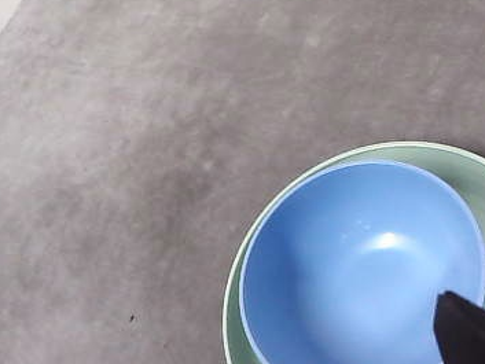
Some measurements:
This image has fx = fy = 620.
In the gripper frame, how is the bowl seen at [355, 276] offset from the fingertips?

93 mm to the right, then 135 mm down, then 234 mm forward

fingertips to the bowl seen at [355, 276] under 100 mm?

no

